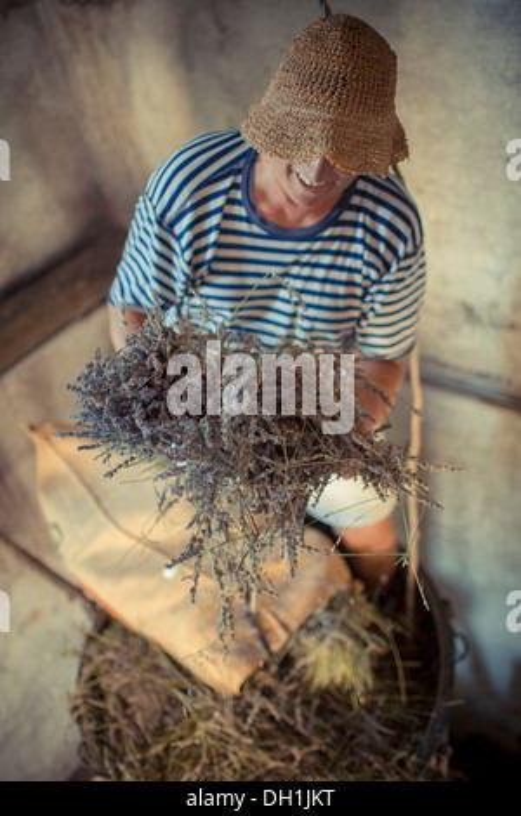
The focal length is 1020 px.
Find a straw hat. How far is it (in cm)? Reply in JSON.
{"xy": [332, 99], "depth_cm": 152.7}
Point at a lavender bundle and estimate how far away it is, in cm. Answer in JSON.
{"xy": [226, 454], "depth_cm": 145.1}
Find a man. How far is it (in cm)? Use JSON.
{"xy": [297, 238], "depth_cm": 180.5}
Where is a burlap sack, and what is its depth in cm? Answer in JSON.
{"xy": [143, 558], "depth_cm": 202.5}
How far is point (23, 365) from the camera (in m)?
2.269
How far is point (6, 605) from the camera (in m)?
2.385
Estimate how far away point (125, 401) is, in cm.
147.1
